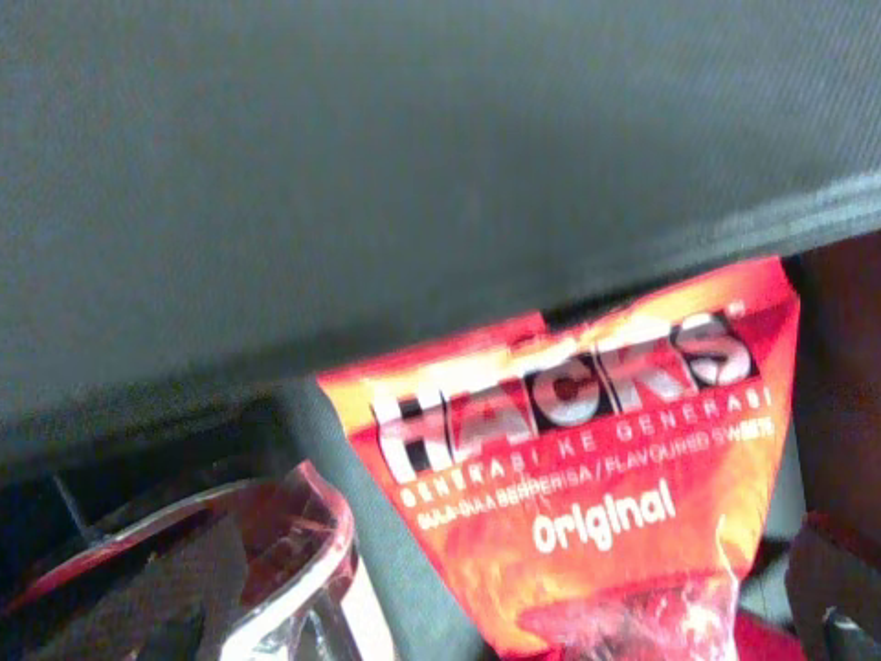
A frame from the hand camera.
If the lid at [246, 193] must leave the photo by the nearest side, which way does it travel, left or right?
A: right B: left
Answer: B
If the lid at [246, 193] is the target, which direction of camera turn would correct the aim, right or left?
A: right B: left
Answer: B
